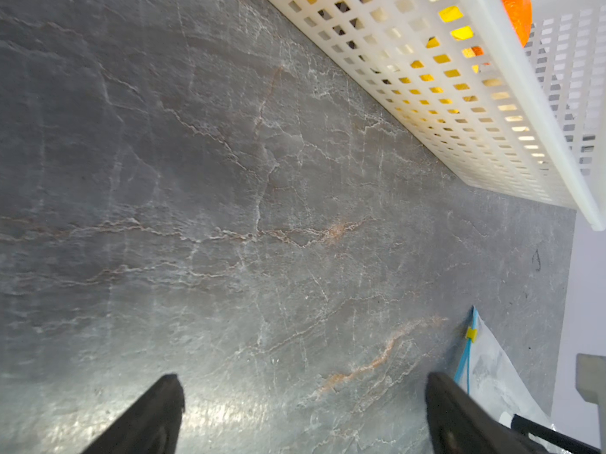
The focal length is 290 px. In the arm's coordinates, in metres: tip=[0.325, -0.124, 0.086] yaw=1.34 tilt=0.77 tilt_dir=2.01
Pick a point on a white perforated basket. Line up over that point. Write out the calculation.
White perforated basket: at (551, 153)
Spot straight below the gripper: (210, 328)
Error right in the picture ~ 0.135 m
Error up in the picture ~ 0.084 m
Picture right, in the arm's axes = (cos(yaw), sin(yaw)) = (cos(1.34), sin(1.34)) = (0.229, 0.973)
Picture up, in the arm's axes = (-sin(yaw), cos(yaw)) = (-0.973, 0.229)
Move = error right * picture right + error up * picture up = 0.135 * (0.229, 0.973) + 0.084 * (-0.973, 0.229) = (-0.051, 0.151) m
Goal = tip + move = (0.325, -0.124) + (-0.051, 0.151) = (0.274, 0.027) m
Length of the move = sqrt((-0.051)**2 + 0.151**2) = 0.159 m
Lined up before moving (within 0.02 m)? 0.159 >= 0.02, so no
